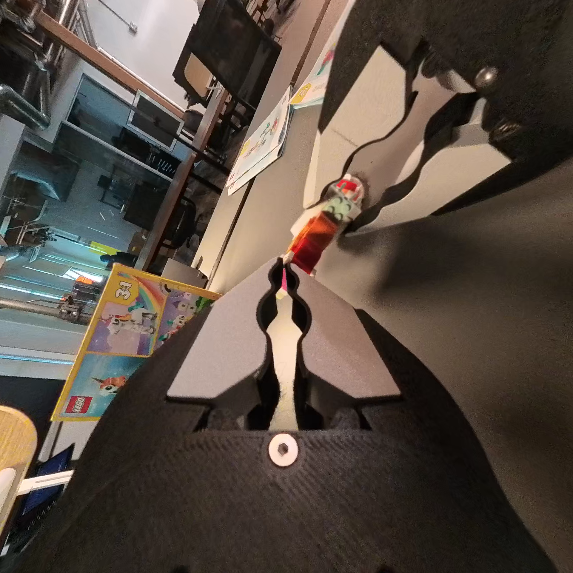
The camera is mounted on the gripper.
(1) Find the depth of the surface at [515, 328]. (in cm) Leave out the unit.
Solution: 10.9
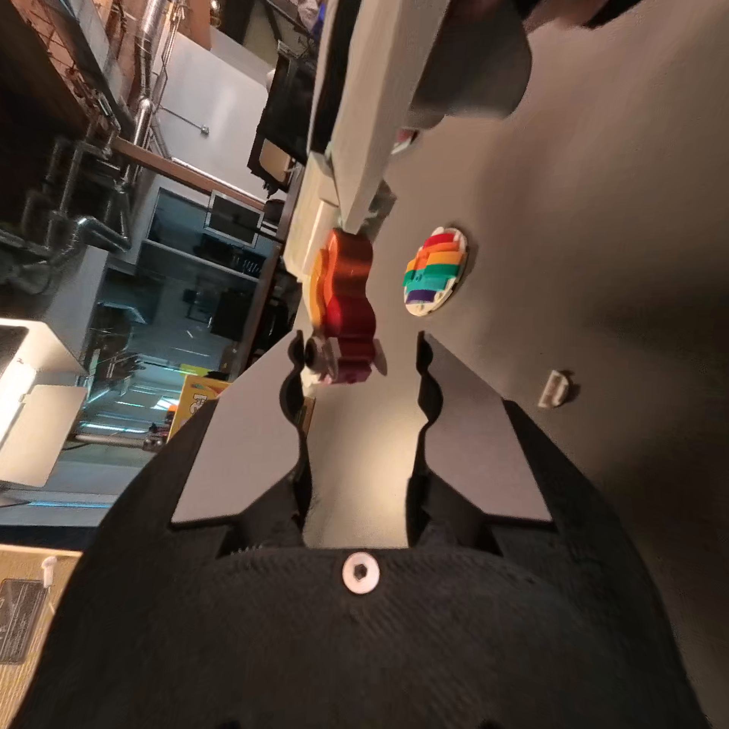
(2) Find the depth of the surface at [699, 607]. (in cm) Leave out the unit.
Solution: 7.9
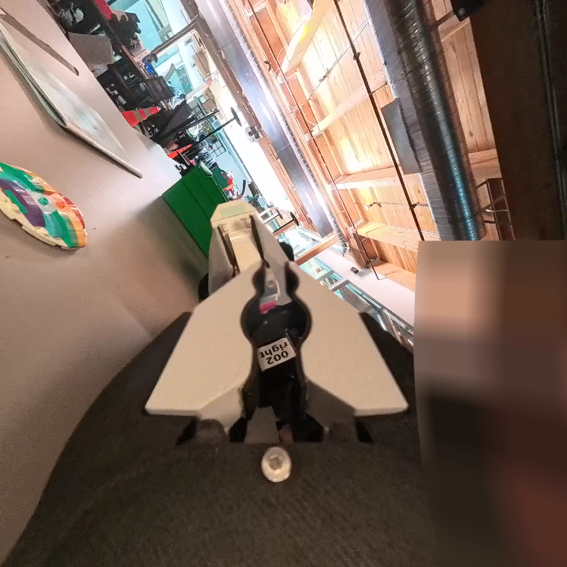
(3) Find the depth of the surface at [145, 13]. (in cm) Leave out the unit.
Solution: 484.5
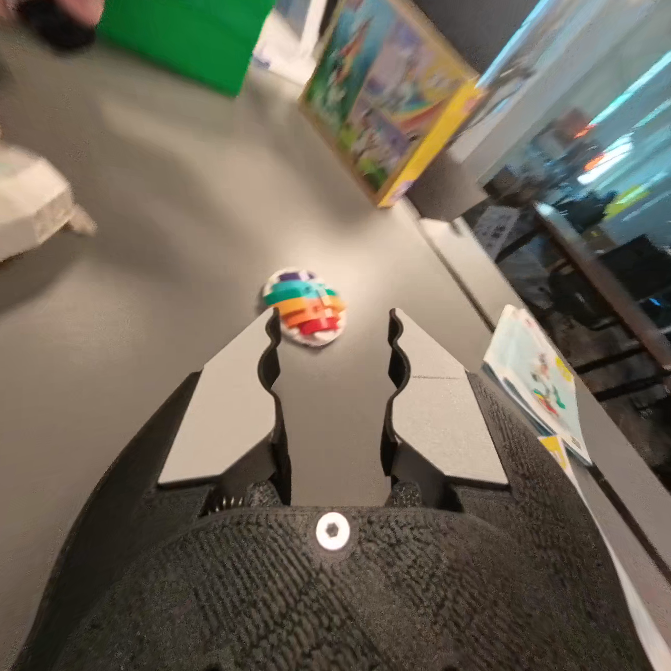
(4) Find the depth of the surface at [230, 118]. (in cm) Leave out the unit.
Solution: 28.2
